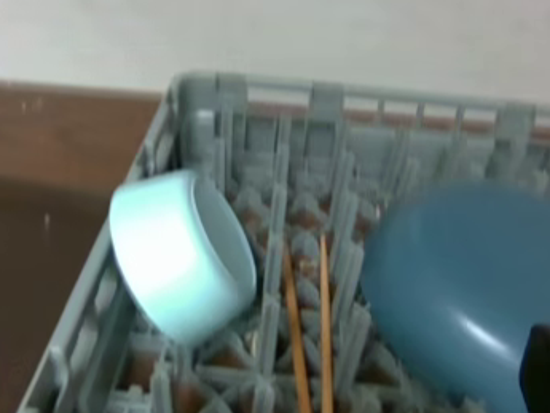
(1) Which direction, left or right, aligns the end effector with the light blue cup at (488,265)? Tell me briefly.
Solution: Going by the photo, right.
(2) Which direction, left or right, aligns the end effector with the white bowl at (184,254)? Tell me briefly.
Solution: Going by the photo, left.
(3) Measured only along the gripper's pointing direction, how far away from the fingertips is the light blue cup (m)? Tell me briefly.
Solution: Looks like 0.199 m.
(4) would 0.4 m of forward travel leave the gripper short of the white bowl
Solution: no
